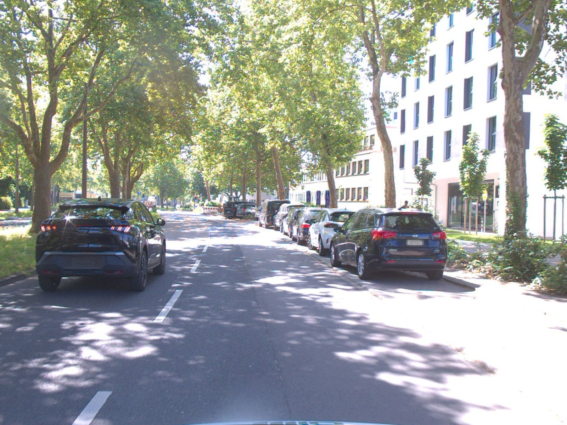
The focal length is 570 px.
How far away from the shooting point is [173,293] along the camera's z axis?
32.1 ft

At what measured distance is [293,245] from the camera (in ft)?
74.0

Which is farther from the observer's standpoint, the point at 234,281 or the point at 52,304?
the point at 234,281

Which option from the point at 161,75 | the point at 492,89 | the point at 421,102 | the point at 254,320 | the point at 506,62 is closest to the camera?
the point at 254,320

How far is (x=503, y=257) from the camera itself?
12.0 metres

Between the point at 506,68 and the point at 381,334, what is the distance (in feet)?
26.1

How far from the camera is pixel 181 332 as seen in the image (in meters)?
6.74

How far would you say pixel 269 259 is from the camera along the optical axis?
54.1 feet

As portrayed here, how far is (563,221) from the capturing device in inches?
902

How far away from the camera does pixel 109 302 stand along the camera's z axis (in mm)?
8795

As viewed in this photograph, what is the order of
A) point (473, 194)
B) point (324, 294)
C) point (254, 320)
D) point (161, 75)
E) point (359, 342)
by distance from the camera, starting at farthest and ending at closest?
point (473, 194) → point (161, 75) → point (324, 294) → point (254, 320) → point (359, 342)

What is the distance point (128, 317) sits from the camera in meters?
7.60

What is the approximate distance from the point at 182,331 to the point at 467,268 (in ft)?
28.2

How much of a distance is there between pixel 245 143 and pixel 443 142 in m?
27.0

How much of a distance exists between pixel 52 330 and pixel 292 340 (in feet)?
9.34

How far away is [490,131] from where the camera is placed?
3616cm

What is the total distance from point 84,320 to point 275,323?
2.44m

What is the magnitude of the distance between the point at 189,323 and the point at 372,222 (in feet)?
19.3

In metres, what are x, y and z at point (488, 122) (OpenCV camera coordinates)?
(12.71, -5.34, 35.89)

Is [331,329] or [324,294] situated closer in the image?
[331,329]

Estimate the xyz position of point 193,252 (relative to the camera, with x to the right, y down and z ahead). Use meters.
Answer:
(-2.95, 1.26, 18.68)

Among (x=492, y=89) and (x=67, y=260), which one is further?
(x=492, y=89)

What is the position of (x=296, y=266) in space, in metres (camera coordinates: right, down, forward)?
(0.32, 1.31, 14.43)
